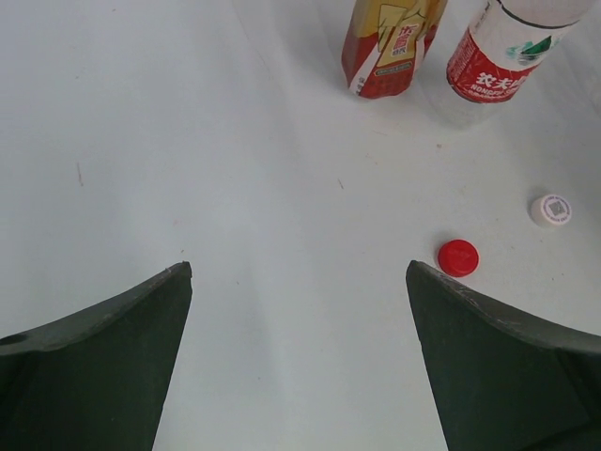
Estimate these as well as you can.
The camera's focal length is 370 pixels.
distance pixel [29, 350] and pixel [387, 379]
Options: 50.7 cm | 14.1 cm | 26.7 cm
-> 26.7 cm
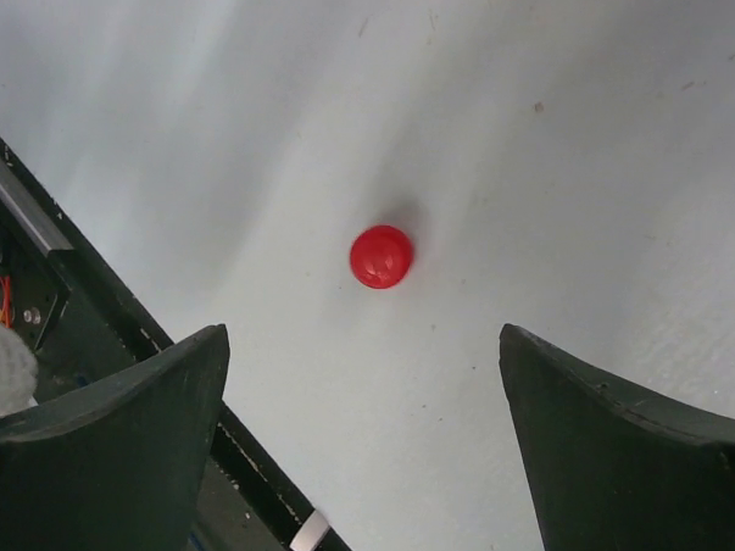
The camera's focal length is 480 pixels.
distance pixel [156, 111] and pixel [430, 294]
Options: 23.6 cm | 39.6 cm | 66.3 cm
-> 23.6 cm
